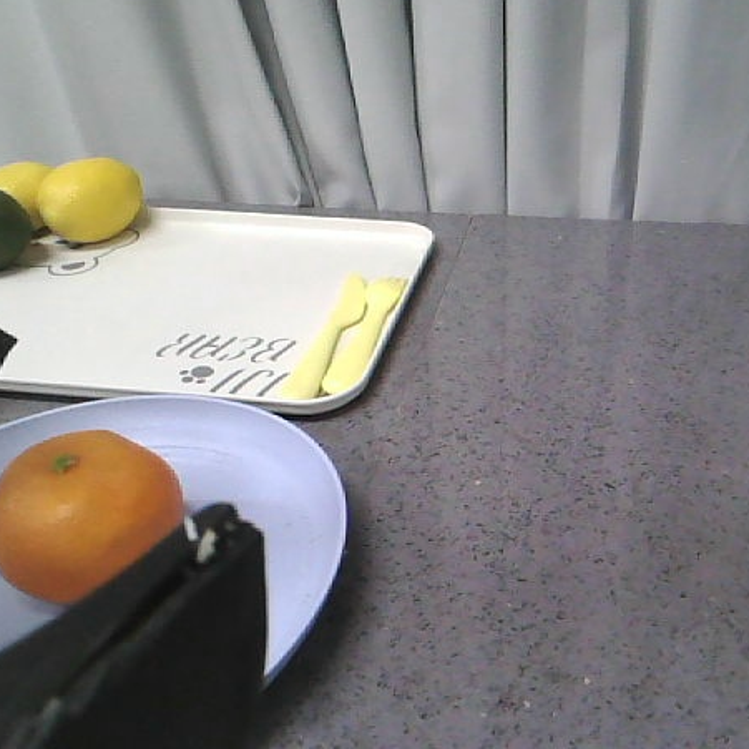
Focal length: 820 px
To reach the plate at (234,454), does the orange at (83,500) need to go left or right, judging by the image? Answer in JSON. -> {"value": "right"}
moving the gripper 29cm forward: do the fingertips end up past the orange at (83,500)? Answer in JSON. -> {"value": true}
